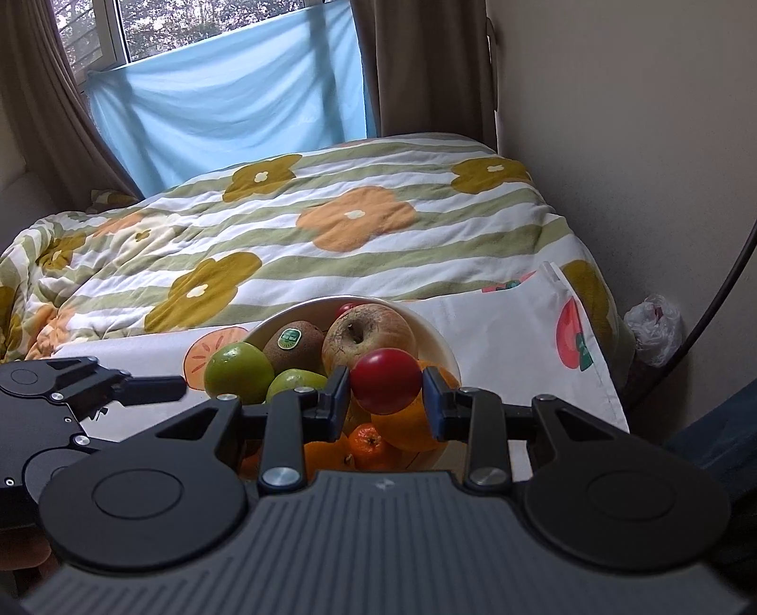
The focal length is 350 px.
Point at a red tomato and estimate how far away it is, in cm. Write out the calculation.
Position in the image: (387, 379)
Opposite edges: (373, 350), (398, 410)
Span in pixels = sqrt((398 - 373)^2 + (410 - 350)^2) = 65 px
Real span: about 2.7 cm
Distance from the camera = focal length * real span / span in pixels = 350 * 2.7 / 65 = 14.5 cm
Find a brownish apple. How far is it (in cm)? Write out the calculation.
Position in the image: (369, 327)
Opposite edges: (323, 344), (410, 327)
Span in pixels = sqrt((410 - 323)^2 + (344 - 327)^2) = 89 px
Real span: about 6.5 cm
Distance from the camera = focal length * real span / span in pixels = 350 * 6.5 / 89 = 25.6 cm
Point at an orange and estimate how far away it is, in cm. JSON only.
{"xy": [406, 430], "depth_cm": 19.3}
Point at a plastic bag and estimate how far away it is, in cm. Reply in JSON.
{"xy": [655, 323], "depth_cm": 58.4}
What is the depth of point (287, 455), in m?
0.065
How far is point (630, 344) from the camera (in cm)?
57.4
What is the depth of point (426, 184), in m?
0.926
